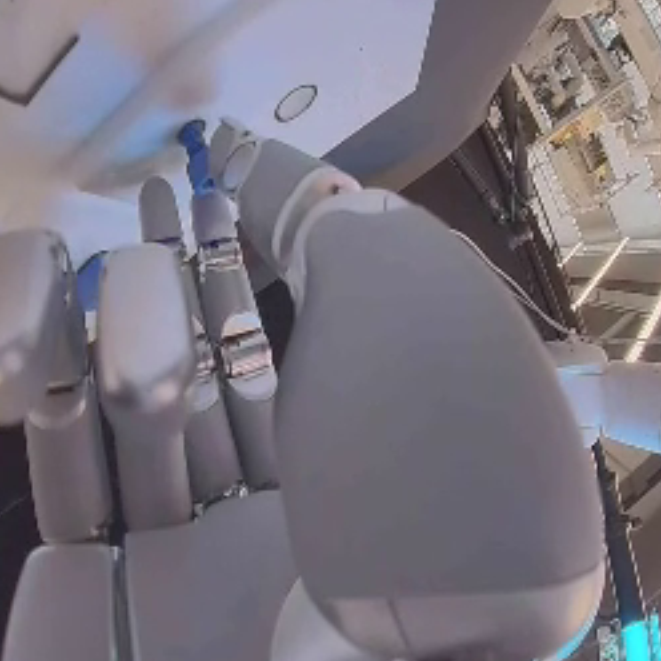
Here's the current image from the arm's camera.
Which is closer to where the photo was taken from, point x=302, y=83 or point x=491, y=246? Point x=302, y=83
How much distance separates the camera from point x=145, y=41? 7 cm
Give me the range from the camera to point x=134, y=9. 6 cm
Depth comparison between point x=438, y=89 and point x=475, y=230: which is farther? Point x=475, y=230
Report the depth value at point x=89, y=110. 8 cm
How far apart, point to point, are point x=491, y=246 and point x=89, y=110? 70 cm
